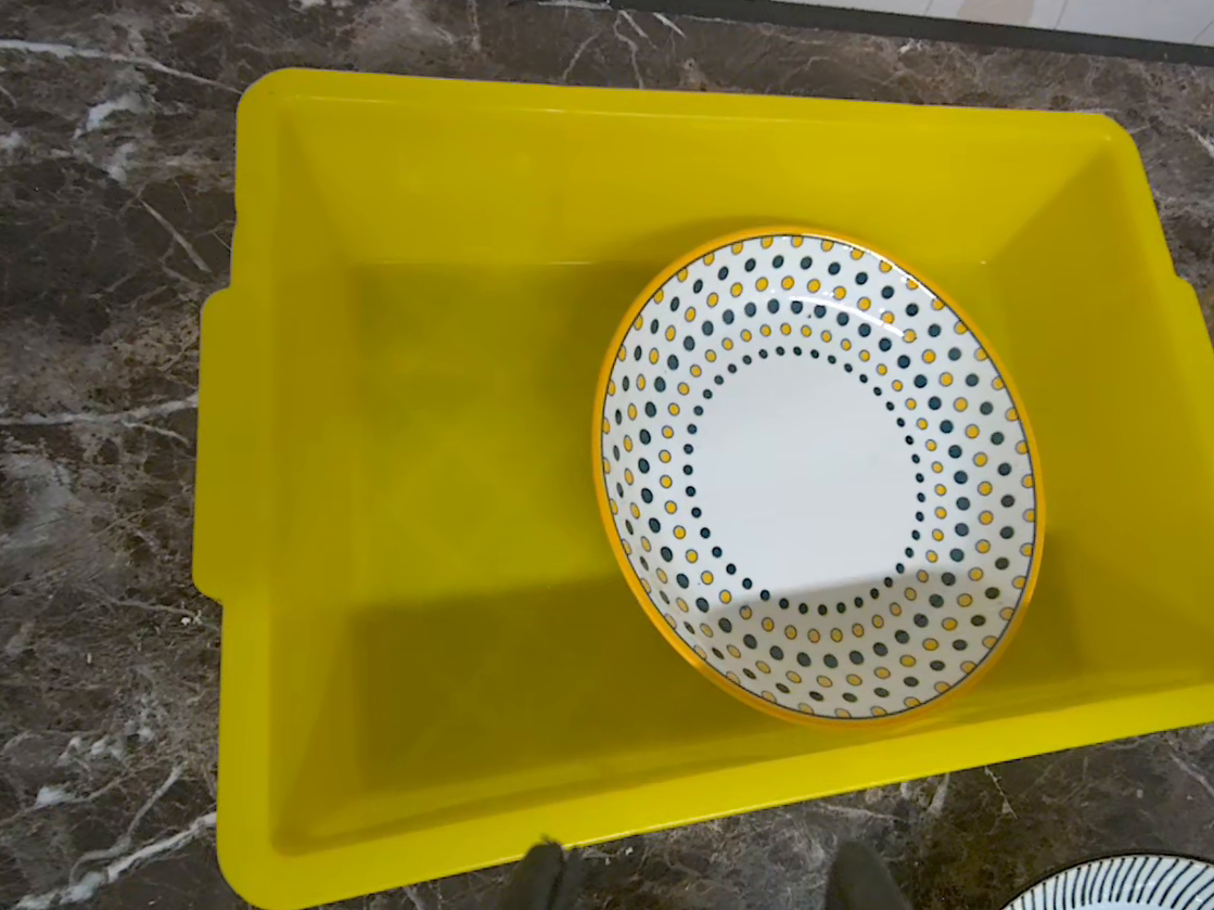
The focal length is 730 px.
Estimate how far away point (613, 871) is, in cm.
29.5
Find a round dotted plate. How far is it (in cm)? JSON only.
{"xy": [810, 423], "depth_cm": 33.7}
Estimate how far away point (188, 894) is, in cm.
26.2
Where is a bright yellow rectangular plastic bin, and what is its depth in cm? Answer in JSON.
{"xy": [463, 707], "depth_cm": 29.2}
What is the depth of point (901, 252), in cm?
38.4
